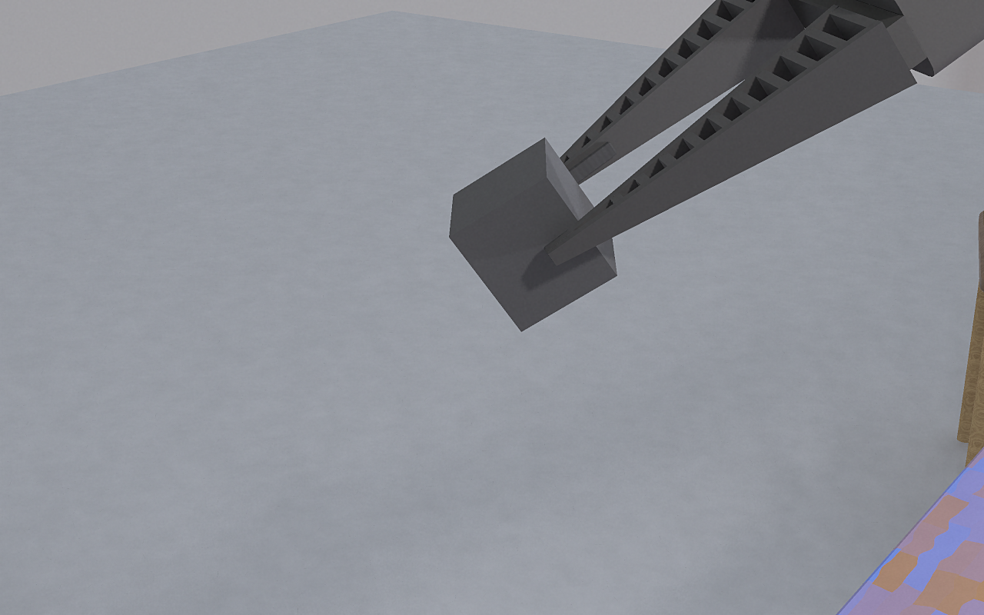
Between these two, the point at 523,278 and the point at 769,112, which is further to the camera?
the point at 523,278

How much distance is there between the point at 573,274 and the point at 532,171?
0.029m

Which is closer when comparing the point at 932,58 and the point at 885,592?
the point at 932,58

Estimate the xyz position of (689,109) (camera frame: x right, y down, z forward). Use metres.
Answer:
(0.055, -0.055, 0.405)

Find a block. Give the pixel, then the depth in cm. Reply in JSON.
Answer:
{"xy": [520, 231], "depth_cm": 37.4}

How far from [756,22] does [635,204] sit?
0.249ft

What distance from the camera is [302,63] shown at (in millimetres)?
5913

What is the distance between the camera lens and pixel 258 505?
99.44 inches

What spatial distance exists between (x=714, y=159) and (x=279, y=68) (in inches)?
220.77

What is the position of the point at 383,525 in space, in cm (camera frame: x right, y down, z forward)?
(-18.4, 36.8, 246.6)

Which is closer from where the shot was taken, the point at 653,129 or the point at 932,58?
the point at 932,58

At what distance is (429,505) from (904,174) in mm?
2511

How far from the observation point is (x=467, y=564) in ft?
7.718

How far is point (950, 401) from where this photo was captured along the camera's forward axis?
116.15 inches

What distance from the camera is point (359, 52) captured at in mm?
6124

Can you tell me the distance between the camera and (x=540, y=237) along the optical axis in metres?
0.375

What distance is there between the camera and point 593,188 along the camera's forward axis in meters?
4.315

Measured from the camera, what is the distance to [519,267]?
1.243 ft
